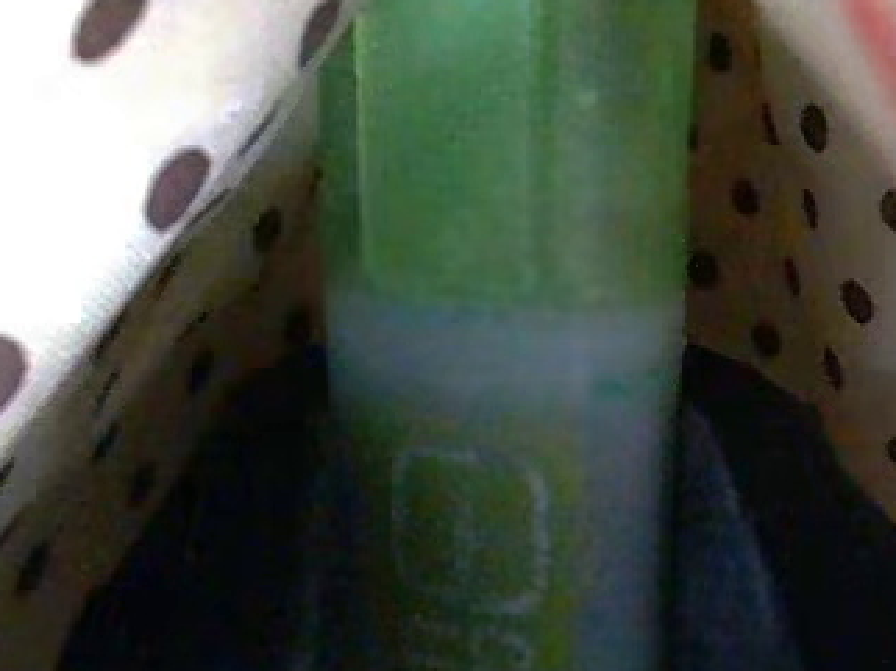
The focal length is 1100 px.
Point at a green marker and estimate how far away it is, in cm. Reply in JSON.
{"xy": [505, 171], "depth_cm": 7.3}
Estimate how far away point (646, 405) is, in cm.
7.8
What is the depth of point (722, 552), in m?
0.072
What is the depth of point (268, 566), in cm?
6.7
